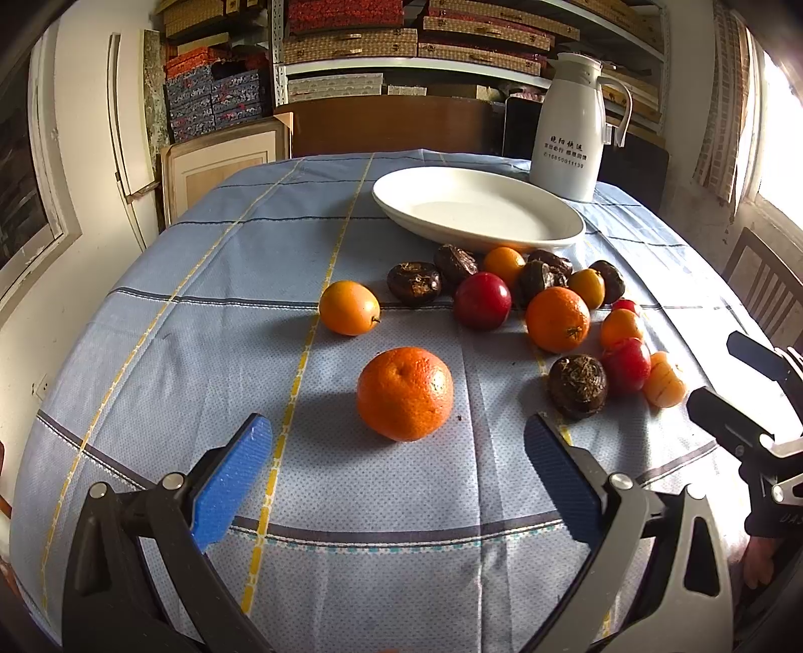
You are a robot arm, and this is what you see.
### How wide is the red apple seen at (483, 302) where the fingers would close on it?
3.9 cm

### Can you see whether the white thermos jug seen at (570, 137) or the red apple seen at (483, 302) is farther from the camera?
the white thermos jug

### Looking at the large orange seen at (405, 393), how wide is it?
4.5 cm

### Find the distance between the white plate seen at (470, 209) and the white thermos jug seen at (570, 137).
28.2 cm

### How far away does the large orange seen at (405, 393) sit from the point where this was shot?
13.3 cm

